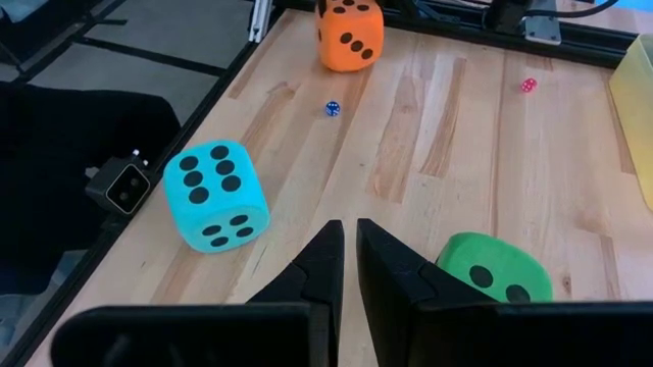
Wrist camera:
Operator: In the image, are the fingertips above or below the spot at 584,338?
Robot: Above.
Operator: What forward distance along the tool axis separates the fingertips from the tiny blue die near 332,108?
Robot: 348 mm.
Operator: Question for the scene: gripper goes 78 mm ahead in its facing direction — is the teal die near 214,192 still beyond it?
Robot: Yes.
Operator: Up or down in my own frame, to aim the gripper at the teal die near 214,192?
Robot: Down.
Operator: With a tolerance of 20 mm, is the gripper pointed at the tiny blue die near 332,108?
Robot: Yes.
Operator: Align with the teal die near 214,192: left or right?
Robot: Left.
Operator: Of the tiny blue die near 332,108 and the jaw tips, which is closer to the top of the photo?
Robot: The tiny blue die near 332,108.
